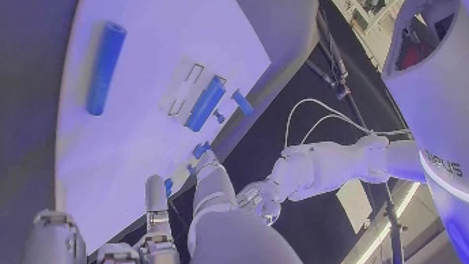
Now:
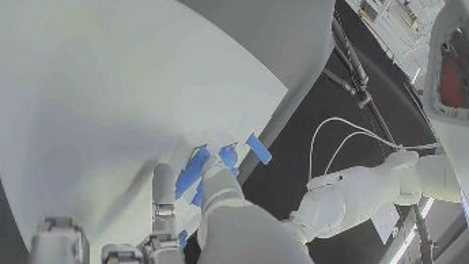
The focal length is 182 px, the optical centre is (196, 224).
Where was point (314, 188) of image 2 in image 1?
[288, 155]
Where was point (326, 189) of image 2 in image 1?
[298, 157]
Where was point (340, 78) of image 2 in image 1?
[322, 70]
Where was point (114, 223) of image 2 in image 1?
[128, 114]
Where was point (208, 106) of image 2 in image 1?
[209, 41]
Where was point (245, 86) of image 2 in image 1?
[236, 38]
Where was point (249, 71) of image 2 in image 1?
[240, 26]
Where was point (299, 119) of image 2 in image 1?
[282, 102]
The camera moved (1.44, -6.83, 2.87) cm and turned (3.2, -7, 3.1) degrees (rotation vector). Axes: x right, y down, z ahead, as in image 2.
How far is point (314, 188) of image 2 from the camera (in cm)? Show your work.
Match in image 1: (288, 155)
Lens distortion: too large to triangulate
Depth ≈ 35.1 cm
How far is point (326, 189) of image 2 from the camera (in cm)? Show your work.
Match in image 1: (298, 157)
Lens distortion: too large to triangulate
Depth ≈ 33.3 cm
